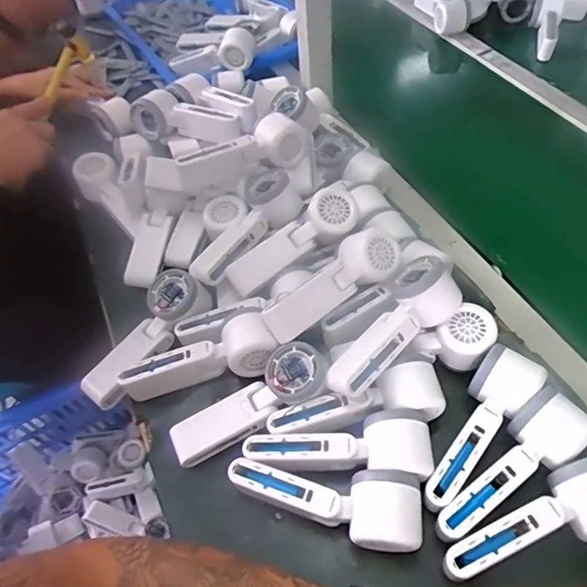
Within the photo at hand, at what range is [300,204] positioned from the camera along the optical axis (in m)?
0.584

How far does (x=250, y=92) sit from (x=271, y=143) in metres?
0.162

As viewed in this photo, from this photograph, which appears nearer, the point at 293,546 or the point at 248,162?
the point at 293,546

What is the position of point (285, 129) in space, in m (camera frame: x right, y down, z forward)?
(-0.010, -0.201, 0.578)

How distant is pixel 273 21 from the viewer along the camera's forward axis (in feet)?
2.777

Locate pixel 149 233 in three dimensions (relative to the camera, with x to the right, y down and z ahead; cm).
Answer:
(-17.8, -7.5, 59.1)

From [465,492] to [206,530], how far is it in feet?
0.770

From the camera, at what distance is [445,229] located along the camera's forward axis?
608 mm

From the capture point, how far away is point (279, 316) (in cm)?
46.7

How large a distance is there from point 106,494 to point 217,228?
23.27 inches

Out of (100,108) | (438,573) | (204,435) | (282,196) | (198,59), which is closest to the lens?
(438,573)

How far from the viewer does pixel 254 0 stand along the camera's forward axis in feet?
2.978

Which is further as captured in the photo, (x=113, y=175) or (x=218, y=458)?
(x=113, y=175)

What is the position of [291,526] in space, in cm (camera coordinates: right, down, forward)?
(-0.2, 20.9, 43.0)

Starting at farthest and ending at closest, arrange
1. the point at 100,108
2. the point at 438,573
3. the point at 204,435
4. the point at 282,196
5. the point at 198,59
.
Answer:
the point at 198,59 → the point at 100,108 → the point at 282,196 → the point at 204,435 → the point at 438,573

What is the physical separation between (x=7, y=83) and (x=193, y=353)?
18.85 inches

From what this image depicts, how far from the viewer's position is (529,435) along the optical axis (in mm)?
415

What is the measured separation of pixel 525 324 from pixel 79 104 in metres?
0.717

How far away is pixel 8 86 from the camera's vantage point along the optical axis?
0.656m

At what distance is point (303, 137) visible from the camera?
1.979 ft

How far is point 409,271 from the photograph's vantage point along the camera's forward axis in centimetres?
48.7

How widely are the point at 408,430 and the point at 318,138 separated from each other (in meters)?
0.405
